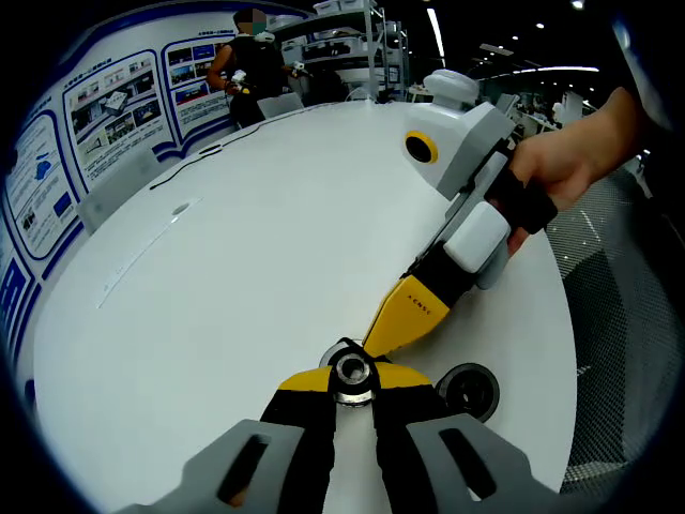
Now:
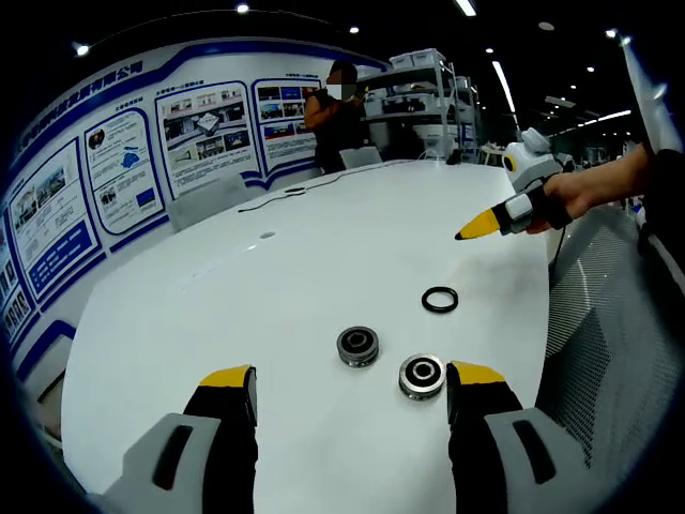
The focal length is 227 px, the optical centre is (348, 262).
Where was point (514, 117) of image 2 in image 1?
[442, 61]
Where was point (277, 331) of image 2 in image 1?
[219, 362]
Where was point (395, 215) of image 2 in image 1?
[336, 157]
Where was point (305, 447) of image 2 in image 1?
out of view
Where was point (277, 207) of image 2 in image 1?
[191, 172]
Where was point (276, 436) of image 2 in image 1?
out of view
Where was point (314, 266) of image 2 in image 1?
[244, 239]
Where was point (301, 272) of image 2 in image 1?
[229, 253]
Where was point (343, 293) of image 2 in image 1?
[297, 277]
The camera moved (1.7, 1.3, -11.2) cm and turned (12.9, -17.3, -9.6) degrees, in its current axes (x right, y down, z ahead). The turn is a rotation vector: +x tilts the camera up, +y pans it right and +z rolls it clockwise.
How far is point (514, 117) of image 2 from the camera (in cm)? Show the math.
Same point in image 1: (442, 61)
Lens distortion: too large to triangulate
Depth ≈ 360.1 cm
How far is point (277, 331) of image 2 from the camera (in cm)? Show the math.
Same point in image 1: (219, 362)
Lens distortion: too large to triangulate
Depth ≈ 26.5 cm
